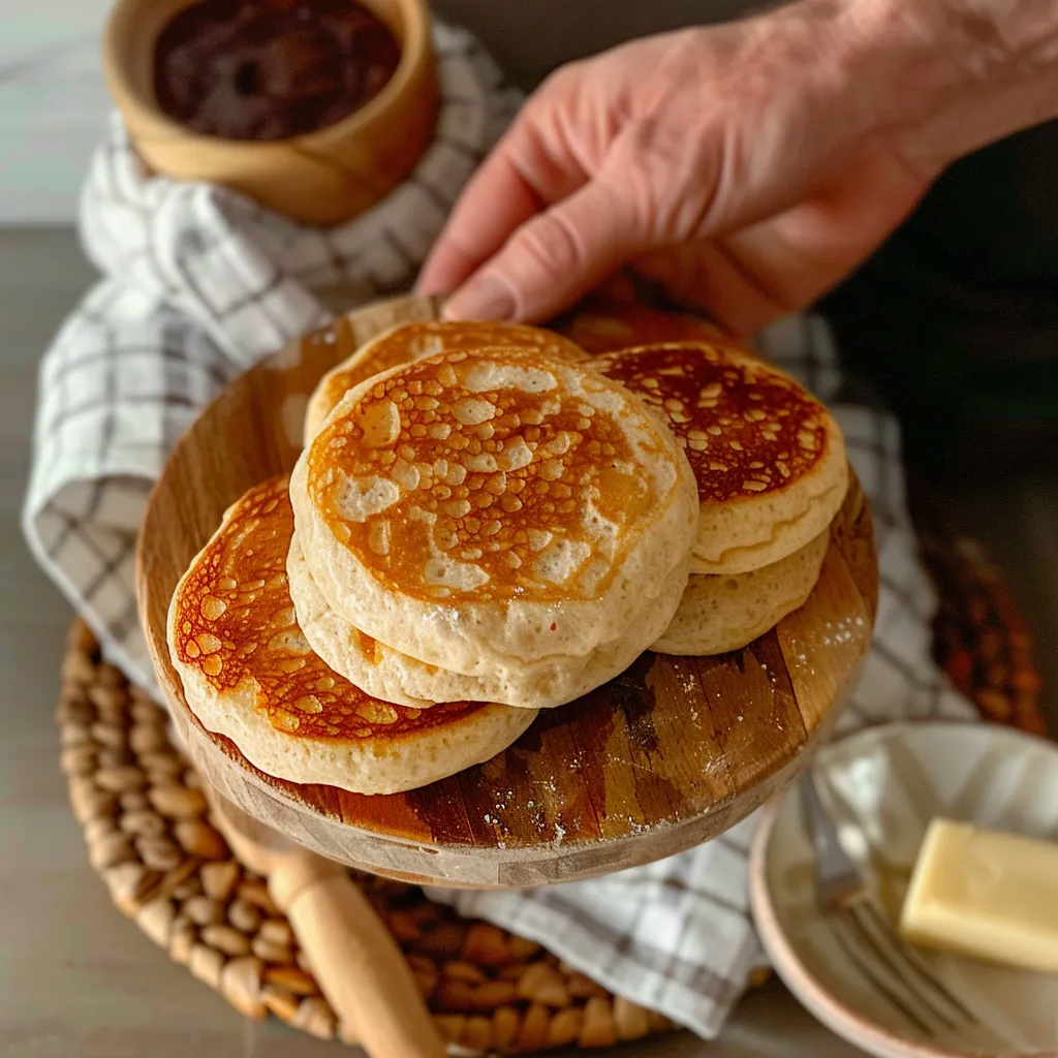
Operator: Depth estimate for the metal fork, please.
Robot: approximately 586 millimetres
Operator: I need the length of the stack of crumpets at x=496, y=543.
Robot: approximately 174 millimetres
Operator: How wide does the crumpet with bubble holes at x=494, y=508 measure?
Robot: approximately 99 millimetres
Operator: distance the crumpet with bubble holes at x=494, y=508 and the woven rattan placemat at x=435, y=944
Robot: approximately 217 millimetres
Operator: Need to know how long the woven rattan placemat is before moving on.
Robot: approximately 321 millimetres
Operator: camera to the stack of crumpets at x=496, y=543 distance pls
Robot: approximately 419 millimetres
